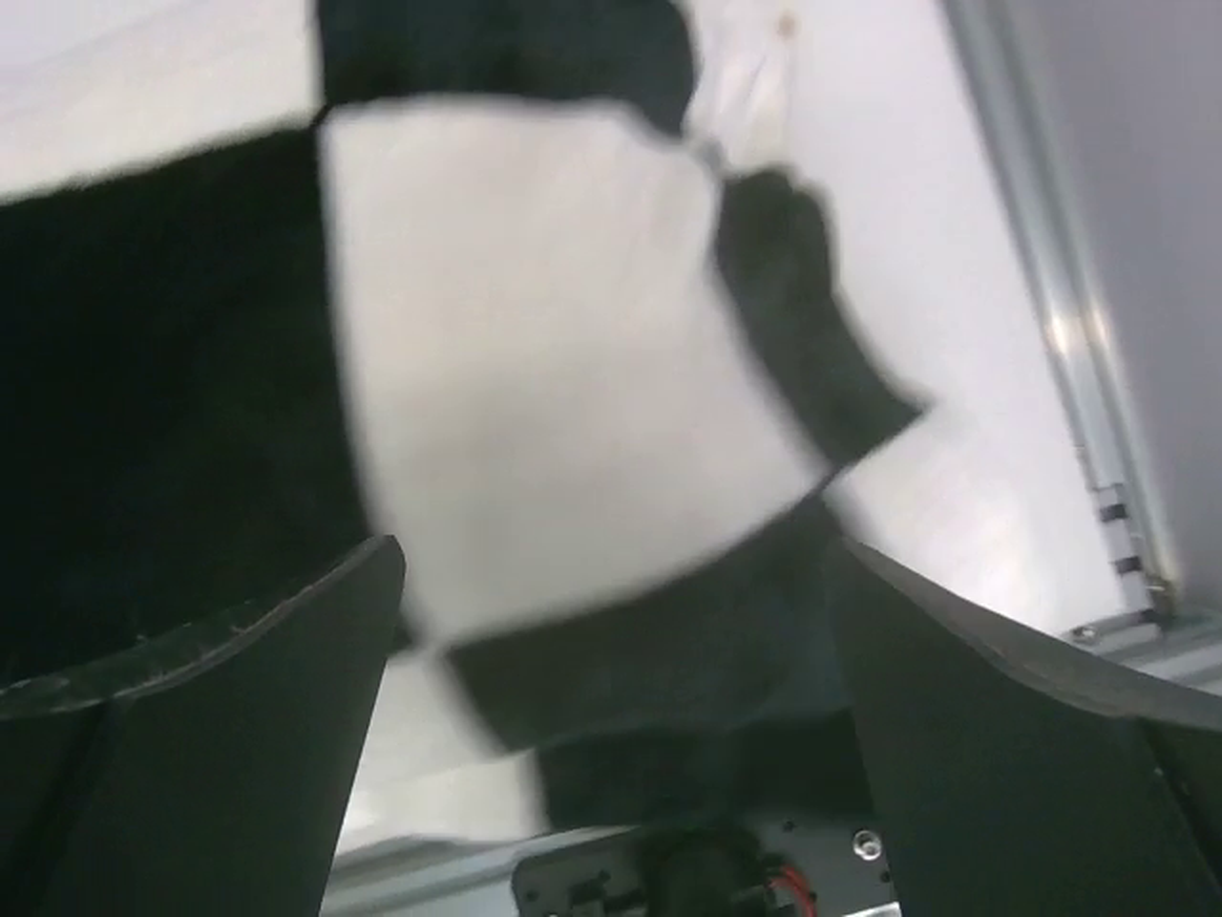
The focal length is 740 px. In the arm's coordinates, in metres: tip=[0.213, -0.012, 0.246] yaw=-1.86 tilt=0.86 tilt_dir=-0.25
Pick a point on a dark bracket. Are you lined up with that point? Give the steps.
Dark bracket: at (707, 881)
Where the gripper would land if it went straight down: (627, 486)
Offset right in the picture ≈ 0.037 m
Offset up in the picture ≈ -0.161 m
Picture right, in the arm's axes = (cos(yaw), sin(yaw)) = (cos(-1.86), sin(-1.86)) = (-0.285, -0.958)
Picture up, in the arm's axes = (-sin(yaw), cos(yaw)) = (0.958, -0.285)
Move = offset right × picture right + offset up × picture up = 0.037 × (-0.285, -0.958) + (-0.161) × (0.958, -0.285) = (-0.165, 0.010) m
Goal = tip + move = (0.213, -0.012) + (-0.165, 0.010) = (0.048, -0.002) m
Length of the move = √((-0.165)² + 0.010²) = 0.165 m
Lined up (within 0.02 m)? 0.165 ≥ 0.02, so no
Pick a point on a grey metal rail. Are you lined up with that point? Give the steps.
Grey metal rail: at (1070, 325)
Where the gripper would land if it went straight down: (627, 486)
Offset right in the picture ≈ 0.247 m
Offset up in the picture ≈ 0.089 m
Picture right, in the arm's axes = (cos(yaw), sin(yaw)) = (cos(-1.86), sin(-1.86)) = (-0.285, -0.958)
Picture up, in the arm's axes = (-sin(yaw), cos(yaw)) = (0.958, -0.285)
Move = offset right × picture right + offset up × picture up = 0.247 × (-0.285, -0.958) + 0.089 × (0.958, -0.285) = (0.015, -0.262) m
Goal = tip + move = (0.213, -0.012) + (0.015, -0.262) = (0.228, -0.274) m
Length of the move = √(0.015² + (-0.262)²) = 0.262 m
Lined up (within 0.02 m)? 0.262 ≥ 0.02, so no
